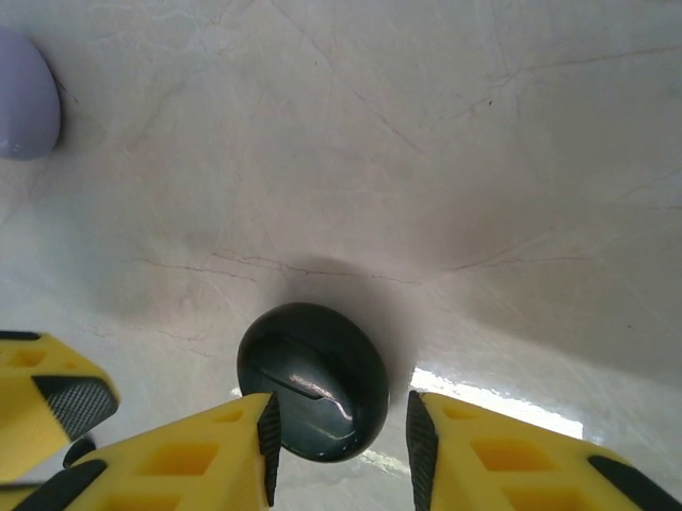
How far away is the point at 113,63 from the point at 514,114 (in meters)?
0.132

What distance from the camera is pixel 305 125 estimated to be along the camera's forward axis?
0.113 m

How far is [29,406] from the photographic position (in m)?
0.134

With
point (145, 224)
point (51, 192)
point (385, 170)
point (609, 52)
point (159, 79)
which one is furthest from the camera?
point (51, 192)

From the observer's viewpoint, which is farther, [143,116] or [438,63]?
[143,116]

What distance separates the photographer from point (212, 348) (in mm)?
163

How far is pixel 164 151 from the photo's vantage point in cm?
14.4

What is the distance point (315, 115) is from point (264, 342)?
0.064 metres

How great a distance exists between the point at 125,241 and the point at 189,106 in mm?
69

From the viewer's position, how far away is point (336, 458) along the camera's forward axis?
0.385ft

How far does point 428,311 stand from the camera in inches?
4.41

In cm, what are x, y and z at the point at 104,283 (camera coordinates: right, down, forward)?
(-10.4, 1.2, 18.8)

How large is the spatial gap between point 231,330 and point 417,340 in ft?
0.236

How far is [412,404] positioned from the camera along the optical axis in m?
0.086

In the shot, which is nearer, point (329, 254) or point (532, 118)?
point (532, 118)

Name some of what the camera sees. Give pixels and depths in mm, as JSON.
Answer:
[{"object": "pale lilac case", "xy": [21, 106], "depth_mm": 150}]

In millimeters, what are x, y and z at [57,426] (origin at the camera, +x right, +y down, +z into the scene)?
(-94, 57, 139)

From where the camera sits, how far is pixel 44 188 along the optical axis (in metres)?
0.190
